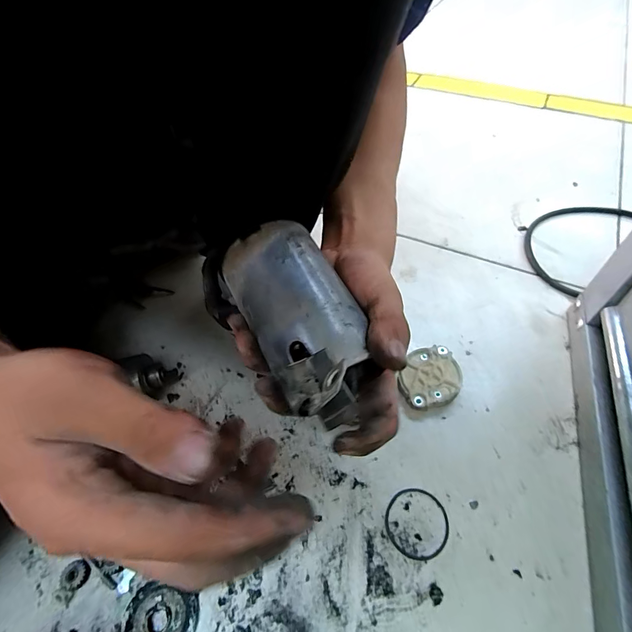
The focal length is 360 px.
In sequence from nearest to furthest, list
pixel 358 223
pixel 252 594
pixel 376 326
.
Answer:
pixel 376 326 → pixel 358 223 → pixel 252 594

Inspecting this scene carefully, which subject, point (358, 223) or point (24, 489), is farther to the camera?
point (358, 223)

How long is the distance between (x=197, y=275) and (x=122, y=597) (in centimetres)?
36.6

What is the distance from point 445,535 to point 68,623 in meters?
0.318

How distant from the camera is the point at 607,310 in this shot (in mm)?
360

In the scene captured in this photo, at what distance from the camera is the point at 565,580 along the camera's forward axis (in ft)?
0.920

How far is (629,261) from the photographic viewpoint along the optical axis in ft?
1.116

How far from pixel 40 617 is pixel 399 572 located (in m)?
0.295

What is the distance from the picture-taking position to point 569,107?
2.562 ft

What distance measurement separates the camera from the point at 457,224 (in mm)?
570

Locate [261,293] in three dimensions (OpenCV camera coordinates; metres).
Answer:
(-0.030, -0.012, 0.204)

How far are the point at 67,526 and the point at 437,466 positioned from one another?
1.018ft

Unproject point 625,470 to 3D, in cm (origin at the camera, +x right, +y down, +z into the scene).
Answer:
(25.3, 12.6, 27.5)

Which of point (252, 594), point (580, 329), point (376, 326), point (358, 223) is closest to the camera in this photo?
point (376, 326)

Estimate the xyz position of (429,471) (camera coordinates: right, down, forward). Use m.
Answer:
(0.112, 0.152, 0.342)

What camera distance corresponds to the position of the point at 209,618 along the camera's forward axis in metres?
0.290

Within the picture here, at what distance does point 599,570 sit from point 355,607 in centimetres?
19.9

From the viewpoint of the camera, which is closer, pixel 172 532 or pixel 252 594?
pixel 172 532

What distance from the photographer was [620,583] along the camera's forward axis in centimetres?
25.1

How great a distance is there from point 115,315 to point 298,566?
1.242 feet

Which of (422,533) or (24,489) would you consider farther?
(422,533)

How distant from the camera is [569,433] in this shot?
0.353m

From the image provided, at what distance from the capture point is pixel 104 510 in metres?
0.124
